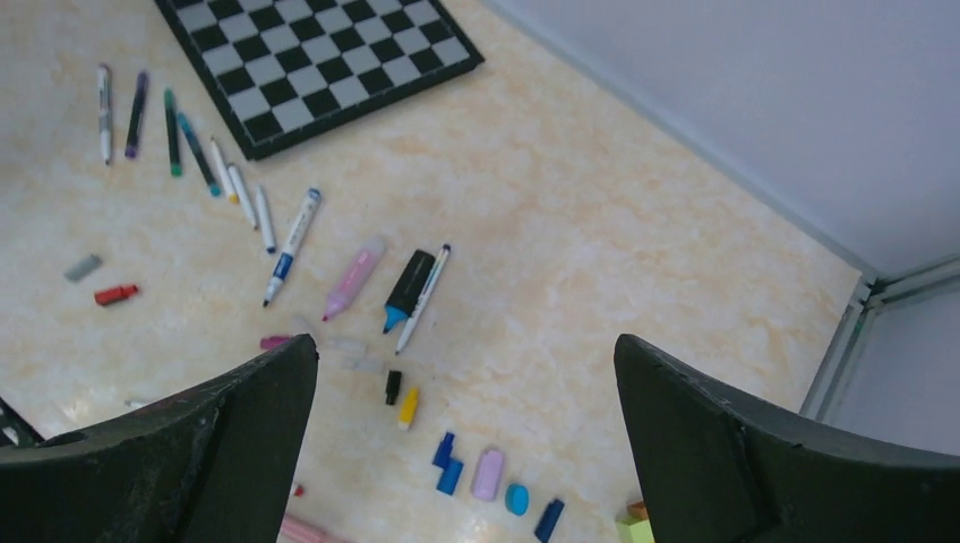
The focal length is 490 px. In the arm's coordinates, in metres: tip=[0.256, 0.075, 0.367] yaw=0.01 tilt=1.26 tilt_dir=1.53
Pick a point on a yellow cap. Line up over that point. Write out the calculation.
Yellow cap: pixel (408, 410)
Spot straight below the gripper: (416, 433)
Gap right in the image ≈ -0.010 m
Gap up in the image ≈ 0.020 m
Image right, in the arm's axes = (cos(yaw), sin(yaw)) = (cos(0.01), sin(0.01)) = (1.000, 0.010)
Image up, in the arm's axes = (-sin(yaw), cos(yaw)) = (-0.010, 1.000)
Move = gap right · image right + gap up · image up = -0.010 · (1.000, 0.010) + 0.020 · (-0.010, 1.000) = (-0.010, 0.020) m
New position = tip + move = (0.256, 0.075) + (-0.010, 0.020) = (0.246, 0.095) m
Length of the move = √((-0.010)² + 0.020²) = 0.022 m
Already lined up (within 0.02 m)? 0.022 ≥ 0.02, so no
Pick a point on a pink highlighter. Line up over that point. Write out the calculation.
Pink highlighter: pixel (354, 277)
Spot straight below the gripper: (416, 433)
Gap right in the image ≈ -0.072 m
Gap up in the image ≈ 0.152 m
Image right, in the arm's axes = (cos(yaw), sin(yaw)) = (cos(0.01), sin(0.01)) = (1.000, 0.010)
Image up, in the arm's axes = (-sin(yaw), cos(yaw)) = (-0.010, 1.000)
Move = gap right · image right + gap up · image up = -0.072 · (1.000, 0.010) + 0.152 · (-0.010, 1.000) = (-0.074, 0.151) m
New position = tip + move = (0.256, 0.075) + (-0.074, 0.151) = (0.182, 0.226) m
Length of the move = √((-0.074)² + 0.151²) = 0.168 m
Already lined up (within 0.02 m)? 0.168 ≥ 0.02, so no
